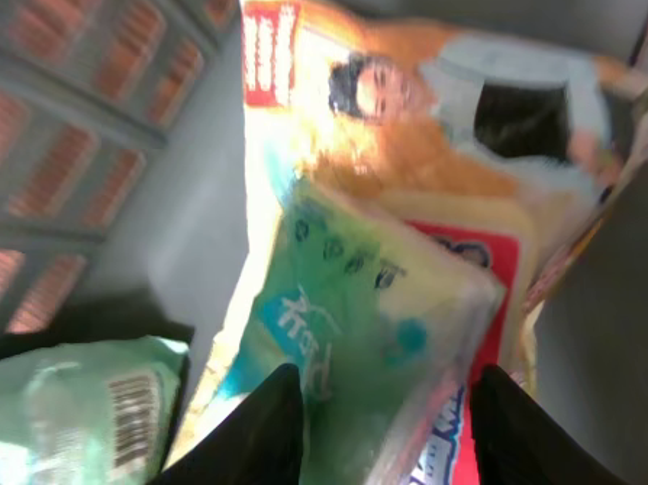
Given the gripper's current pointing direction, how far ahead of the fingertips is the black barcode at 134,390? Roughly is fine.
3cm
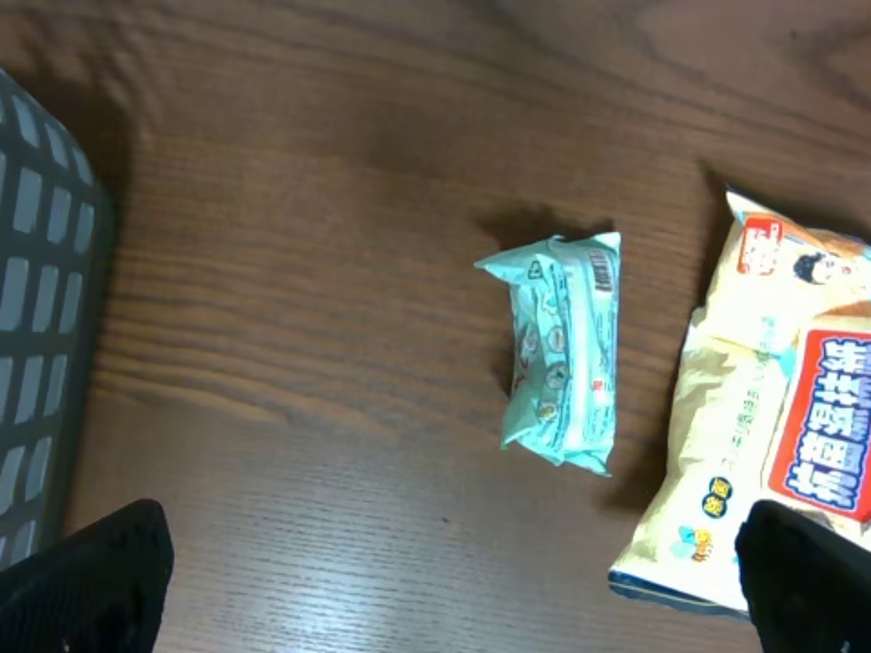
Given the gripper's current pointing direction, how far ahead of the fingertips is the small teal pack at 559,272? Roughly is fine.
19cm
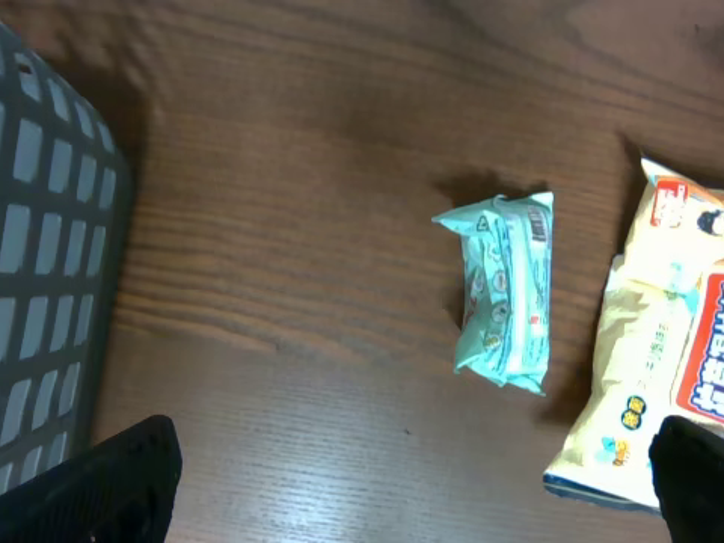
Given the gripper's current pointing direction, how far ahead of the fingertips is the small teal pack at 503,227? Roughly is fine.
19cm
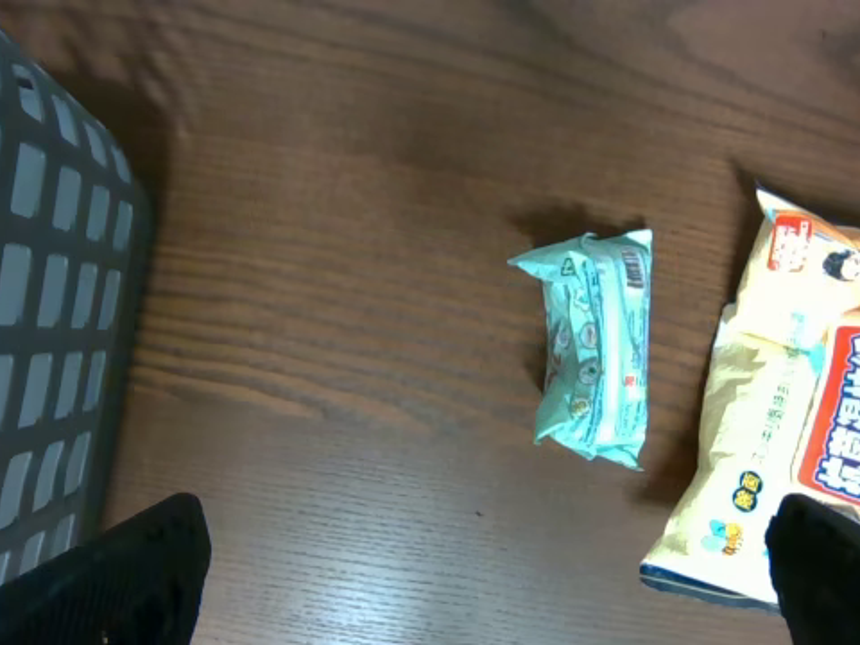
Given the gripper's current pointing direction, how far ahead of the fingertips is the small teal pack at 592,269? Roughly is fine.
19cm
